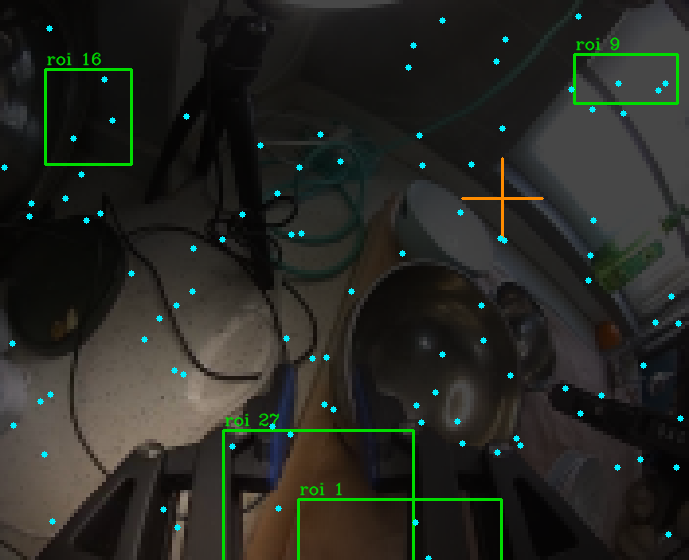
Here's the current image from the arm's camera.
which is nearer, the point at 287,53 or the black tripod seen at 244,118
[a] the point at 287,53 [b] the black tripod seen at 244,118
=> b
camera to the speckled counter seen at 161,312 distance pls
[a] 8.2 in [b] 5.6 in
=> a
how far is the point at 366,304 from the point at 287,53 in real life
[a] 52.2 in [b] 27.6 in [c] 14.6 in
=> c
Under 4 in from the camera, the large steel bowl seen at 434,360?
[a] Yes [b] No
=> b
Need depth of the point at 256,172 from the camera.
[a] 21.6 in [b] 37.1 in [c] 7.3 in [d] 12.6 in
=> c
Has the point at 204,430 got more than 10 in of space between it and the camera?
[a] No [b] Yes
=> a
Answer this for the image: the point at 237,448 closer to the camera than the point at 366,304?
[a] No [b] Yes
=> b
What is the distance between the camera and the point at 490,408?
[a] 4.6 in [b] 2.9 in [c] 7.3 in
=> c
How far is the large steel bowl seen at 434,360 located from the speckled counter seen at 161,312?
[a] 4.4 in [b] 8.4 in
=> b
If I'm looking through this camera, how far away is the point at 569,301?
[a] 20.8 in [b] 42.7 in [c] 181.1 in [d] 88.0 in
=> a
